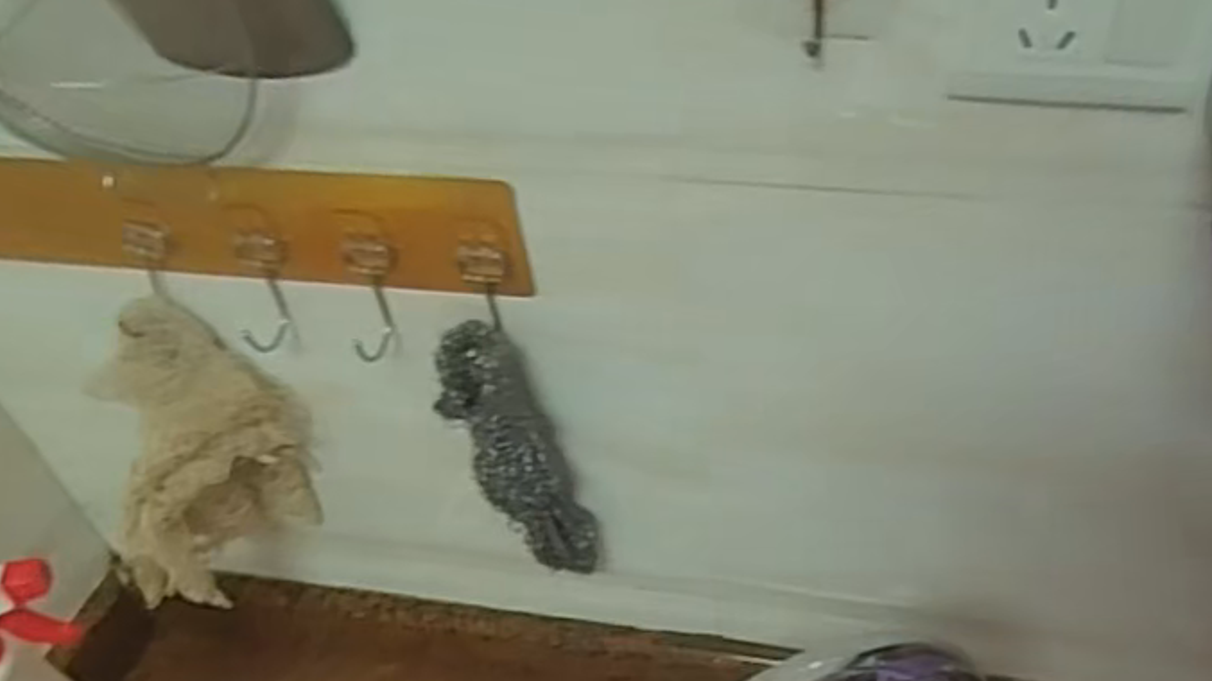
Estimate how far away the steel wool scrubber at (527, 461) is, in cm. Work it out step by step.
Edge pixels: (465, 320), (581, 574)
Real size ≈ 15.1 cm
Apparent size = sqrt((581 - 465)^2 + (574 - 320)^2) = 279 px
Focal length ≈ 1030 px
Depth = focal length * real size / apparent size = 1030 * 15.1 / 279 = 55.7 cm
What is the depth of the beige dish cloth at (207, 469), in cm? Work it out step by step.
Edge pixels: (162, 294), (207, 607)
Real size ≈ 17.8 cm
Apparent size = sqrt((207 - 162)^2 + (607 - 294)^2) = 316 px
Depth = focal length * real size / apparent size = 1030 * 17.8 / 316 = 58.0 cm
